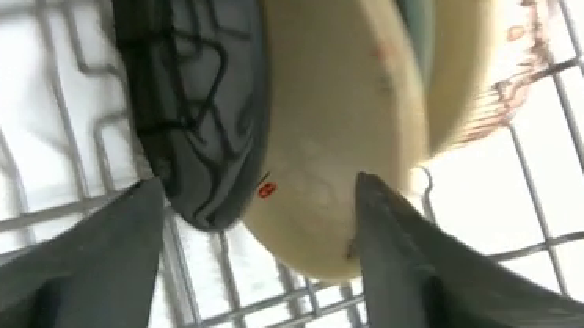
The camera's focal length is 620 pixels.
gripper too close to the black plate at (x=212, y=178). which way should it move sideways, left or right?
[A] right
[B] left
-> A
Moving the black plate at (x=212, y=178) toward the cream plate at (x=349, y=99): is that a move to the left or to the right in this view?
[A] right
[B] left
-> A
Which way, up or down in the image, would the black plate at (x=212, y=178) have to slide to end up at the cream plate at (x=349, y=99)?
[A] down
[B] up
-> B
